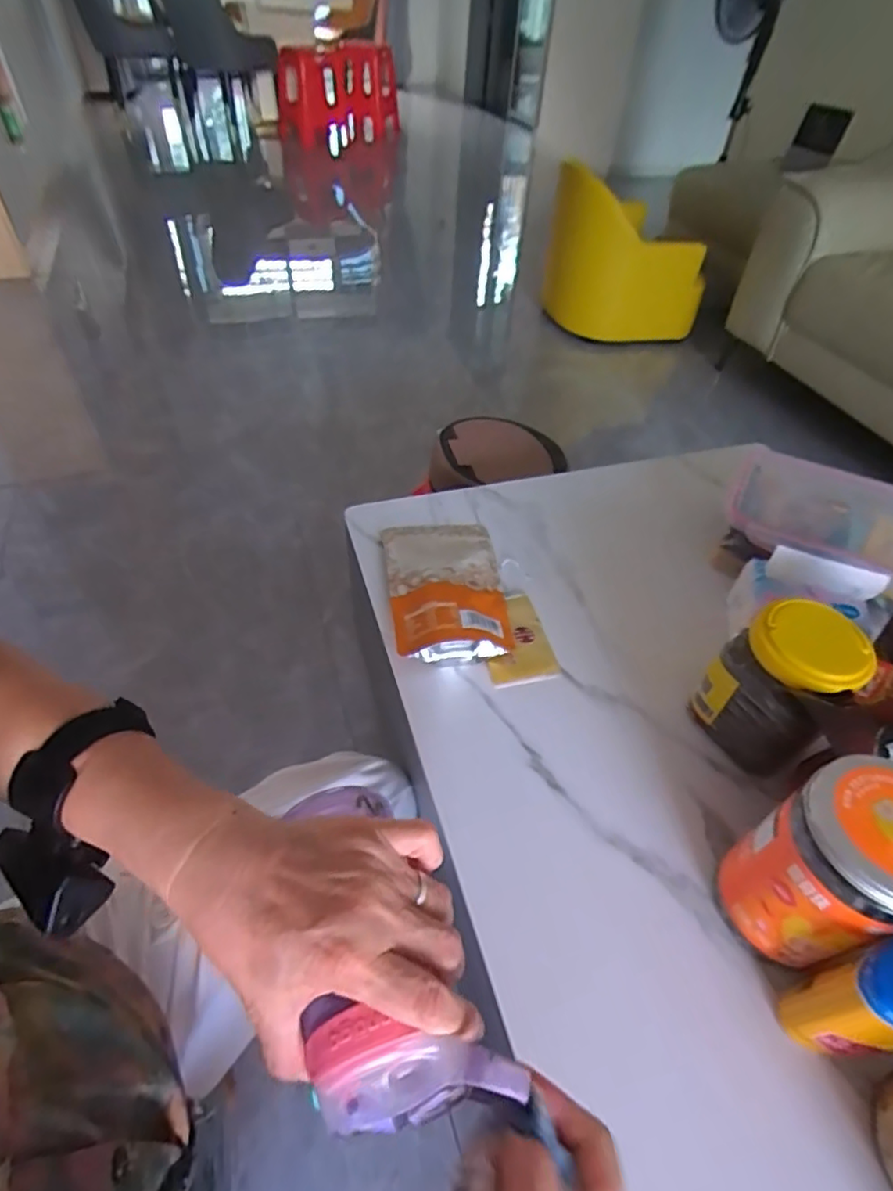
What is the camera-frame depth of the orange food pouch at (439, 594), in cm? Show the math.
Opposite edges: (446, 524), (447, 664)
True size parallel to the image plane ≈ 16.4 cm
Size in pixels = √((447 − 446)² + (664 − 524)²) = 140 px
Focal length ≈ 590 px
Depth = focal length × true size / size in pixels = 590 × 16.4 / 140 = 69.1 cm
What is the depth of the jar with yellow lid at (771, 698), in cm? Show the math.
Opposite edges: (847, 617), (719, 749)
True size parallel to the image plane ≈ 17.1 cm
Size in pixels = √((847 − 719)² + (749 − 617)²) = 184 px
Depth = focal length × true size / size in pixels = 590 × 17.1 / 184 = 54.8 cm
